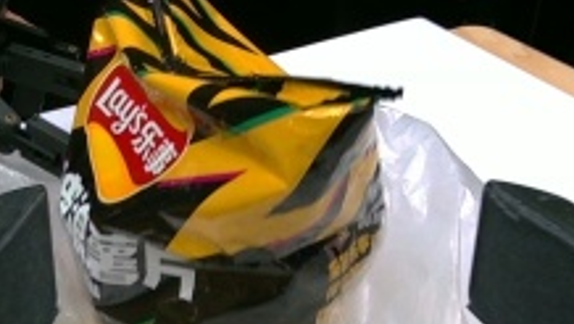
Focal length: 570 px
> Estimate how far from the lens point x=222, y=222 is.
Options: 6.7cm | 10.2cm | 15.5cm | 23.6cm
15.5cm
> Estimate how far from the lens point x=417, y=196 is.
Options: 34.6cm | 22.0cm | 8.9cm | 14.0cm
22.0cm
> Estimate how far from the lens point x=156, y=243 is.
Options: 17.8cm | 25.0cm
17.8cm
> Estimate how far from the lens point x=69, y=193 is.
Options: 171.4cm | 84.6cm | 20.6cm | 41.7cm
20.6cm
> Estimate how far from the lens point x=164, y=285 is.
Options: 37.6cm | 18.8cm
18.8cm
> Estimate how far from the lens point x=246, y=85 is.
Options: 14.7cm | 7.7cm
14.7cm
